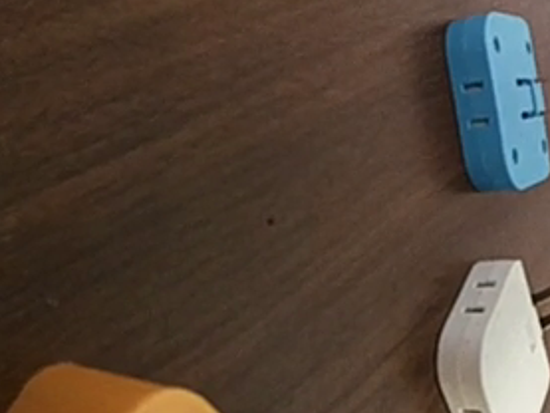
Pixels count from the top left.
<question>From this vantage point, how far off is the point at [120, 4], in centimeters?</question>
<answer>That's 12.4 cm.</answer>
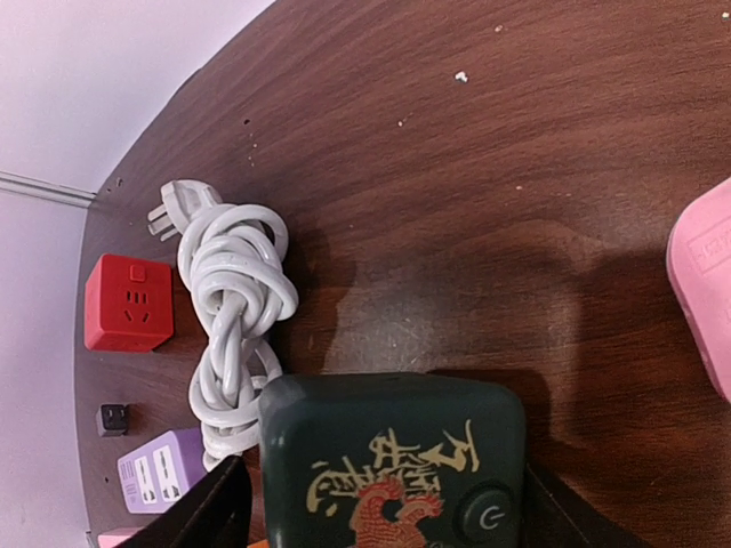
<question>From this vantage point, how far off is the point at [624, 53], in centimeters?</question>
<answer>That's 9.7 cm.</answer>
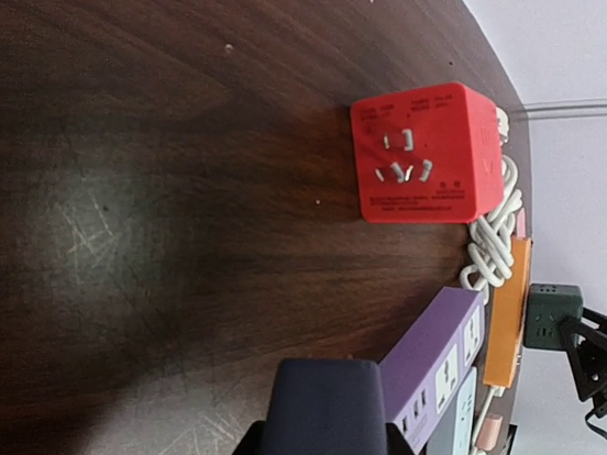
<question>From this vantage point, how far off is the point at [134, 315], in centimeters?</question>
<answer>That's 9.9 cm.</answer>
